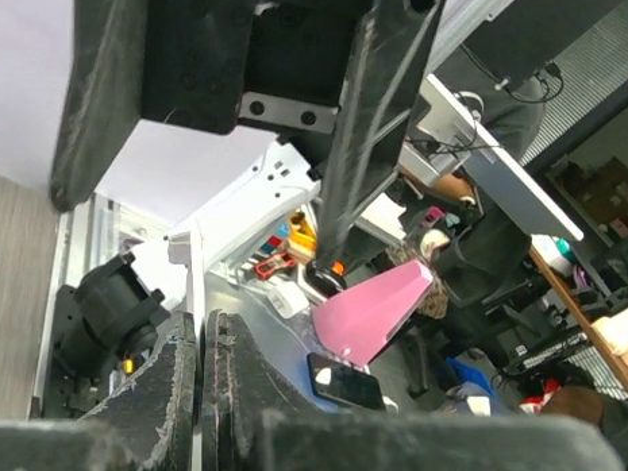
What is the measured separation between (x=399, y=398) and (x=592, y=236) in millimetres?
2339

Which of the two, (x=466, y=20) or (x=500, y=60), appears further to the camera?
(x=500, y=60)

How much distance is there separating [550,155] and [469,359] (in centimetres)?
200.5

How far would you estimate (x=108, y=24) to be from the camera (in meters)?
0.16

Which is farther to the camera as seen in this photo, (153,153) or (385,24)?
(153,153)

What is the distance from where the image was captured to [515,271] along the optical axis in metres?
2.96

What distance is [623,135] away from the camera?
4.45 m

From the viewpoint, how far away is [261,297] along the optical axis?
3.154ft

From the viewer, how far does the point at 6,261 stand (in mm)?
629

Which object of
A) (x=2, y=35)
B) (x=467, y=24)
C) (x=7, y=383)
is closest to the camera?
(x=7, y=383)

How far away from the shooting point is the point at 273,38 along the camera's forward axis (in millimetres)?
214

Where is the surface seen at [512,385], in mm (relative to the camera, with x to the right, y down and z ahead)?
(1209, 933, 3839)

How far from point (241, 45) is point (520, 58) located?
0.84 m

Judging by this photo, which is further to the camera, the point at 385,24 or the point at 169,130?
the point at 169,130

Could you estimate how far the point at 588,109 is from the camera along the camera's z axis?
14.959 ft

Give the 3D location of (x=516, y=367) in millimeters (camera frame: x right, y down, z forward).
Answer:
(1229, 820, 3830)

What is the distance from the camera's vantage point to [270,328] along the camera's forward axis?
92.0cm

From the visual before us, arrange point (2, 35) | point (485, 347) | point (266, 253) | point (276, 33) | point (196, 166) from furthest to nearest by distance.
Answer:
point (485, 347) → point (266, 253) → point (196, 166) → point (2, 35) → point (276, 33)

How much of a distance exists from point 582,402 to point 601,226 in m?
1.71

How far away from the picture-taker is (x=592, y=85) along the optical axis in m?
4.60

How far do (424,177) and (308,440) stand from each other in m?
1.00

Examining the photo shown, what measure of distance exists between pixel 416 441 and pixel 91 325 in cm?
55.7

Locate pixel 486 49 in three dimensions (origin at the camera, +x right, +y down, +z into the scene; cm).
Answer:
(26.0, -28.6, 95.2)
